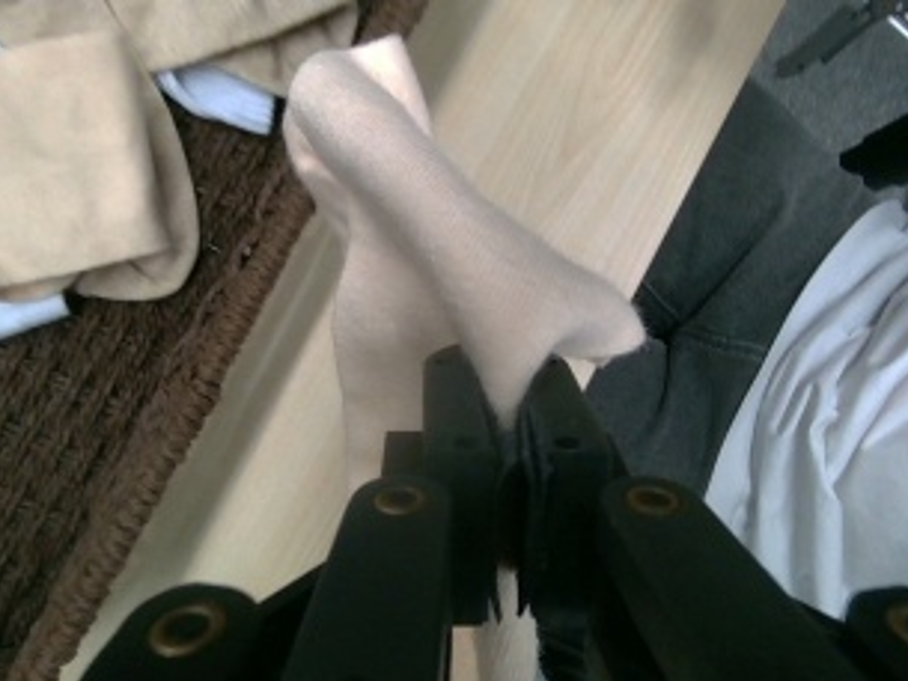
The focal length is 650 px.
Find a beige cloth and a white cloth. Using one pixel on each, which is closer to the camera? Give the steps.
Beige cloth: at (46, 150), depth ≈ 22.8 cm
White cloth: at (885, 483), depth ≈ 35.9 cm
Comparison: 22.8 < 35.9
Closer to the camera: beige cloth
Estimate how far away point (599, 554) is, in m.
0.073
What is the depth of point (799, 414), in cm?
39.9
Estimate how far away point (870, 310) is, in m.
0.416
